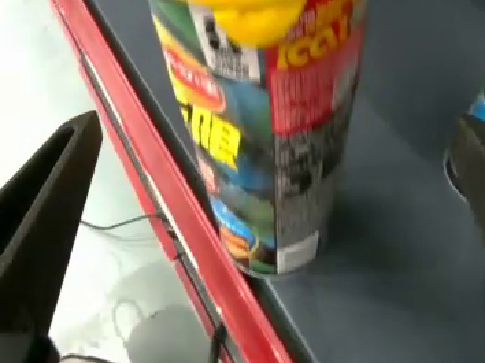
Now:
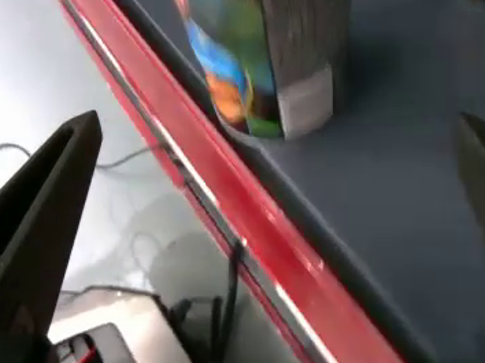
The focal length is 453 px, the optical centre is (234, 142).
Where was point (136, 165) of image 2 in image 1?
[130, 229]
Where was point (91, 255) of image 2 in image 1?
[73, 319]
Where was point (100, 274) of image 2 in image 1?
[80, 339]
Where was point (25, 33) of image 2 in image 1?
[40, 84]
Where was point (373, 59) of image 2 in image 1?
[383, 249]
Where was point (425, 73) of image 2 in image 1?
[425, 270]
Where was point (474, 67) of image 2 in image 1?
[465, 271]
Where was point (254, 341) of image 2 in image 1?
out of view
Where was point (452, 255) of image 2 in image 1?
out of view
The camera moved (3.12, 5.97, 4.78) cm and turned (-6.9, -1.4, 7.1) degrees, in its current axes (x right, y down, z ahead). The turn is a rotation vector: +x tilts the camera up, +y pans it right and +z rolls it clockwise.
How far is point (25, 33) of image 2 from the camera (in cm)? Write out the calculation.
In image 1: (40, 84)
Lens distortion: small
Corrected for the turn = (40, 84) rotated by (6.9, 1.4, -7.1) degrees = (40, 53)
Disparity in y = 53 - 33 = 20 px
Pixels from centre = 53 - 142 = -89 px
Depth = (focal length * move down - pixels from centre * move ahead) / disparity = (453 * 5.97 - (-89) * 4.78) / 20 = (2704.41 - (-425.42)) / 20 = 3129.83 / 20 = 156.5 cm
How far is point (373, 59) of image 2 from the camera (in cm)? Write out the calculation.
In image 1: (383, 249)
Lens distortion: small
Corrected for the turn = (383, 249) rotated by (6.9, 1.4, -7.1) degrees = (401, 174)
Disparity in y = 174 - 59 = 115 px
Pixels from centre = 174 - 142 = 32 px
Depth = (focal length * move down - pixels from centre * move ahead) / disparity = (453 * 5.97 - 32 * 4.78) / 115 = (2704.41 - 152.96) / 115 = 2551.45 / 115 = 22.2 cm
